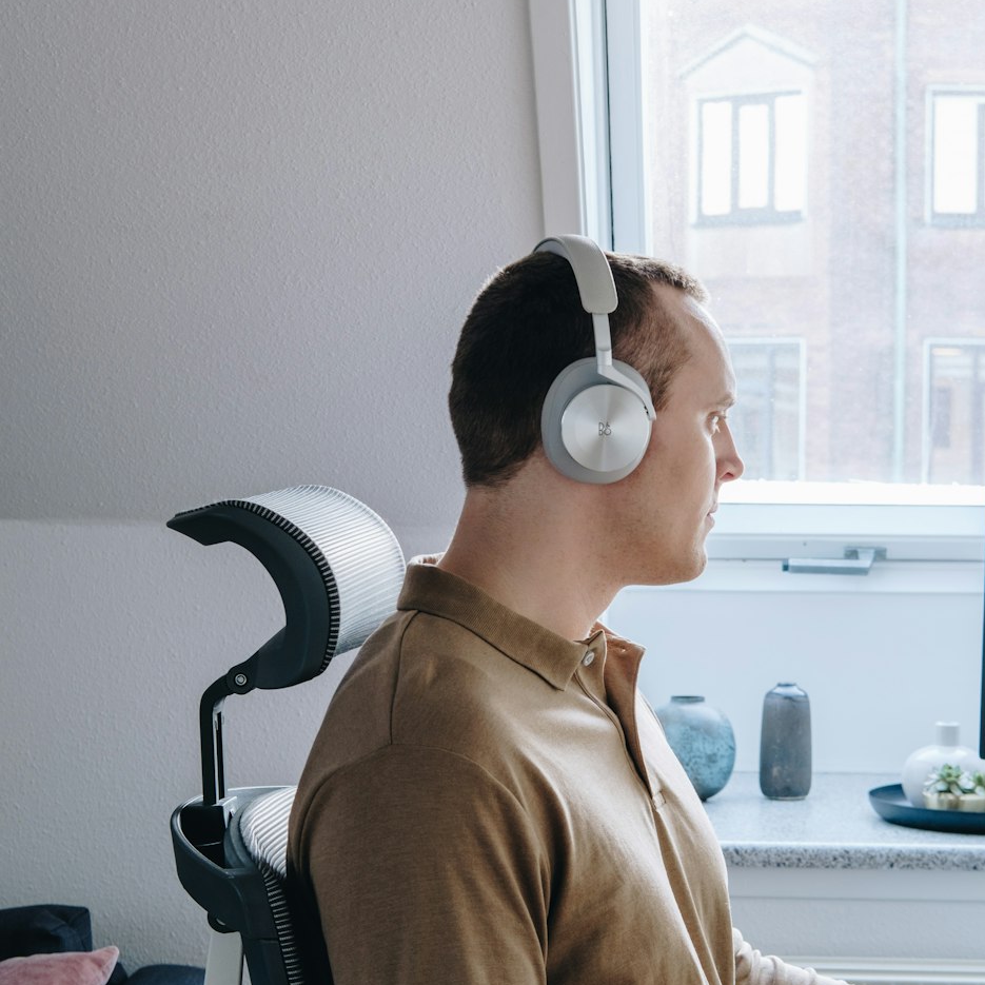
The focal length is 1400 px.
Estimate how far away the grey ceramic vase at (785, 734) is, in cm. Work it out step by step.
Edges: (785, 682), (785, 800)
Real size ≈ 17.2 cm
Size in the image = 800 - 682 = 118 px
Distance = focal length · real size / size in the image = 1400 · 17.2 / 118 = 204.1 cm
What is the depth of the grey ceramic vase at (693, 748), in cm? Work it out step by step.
Edges: (672, 696), (724, 787)
Real size ≈ 14.9 cm
Size in the image = √((724 - 672)² + (787 - 696)²) = 105 px
Distance = focal length · real size / size in the image = 1400 · 14.9 / 105 = 198.7 cm
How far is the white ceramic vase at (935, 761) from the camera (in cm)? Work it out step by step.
Edges: (904, 794), (975, 752)
Real size ≈ 11.6 cm
Size in the image = √((975 - 904)² + (794 - 752)²) = 82 px
Distance = focal length · real size / size in the image = 1400 · 11.6 / 82 = 198.0 cm
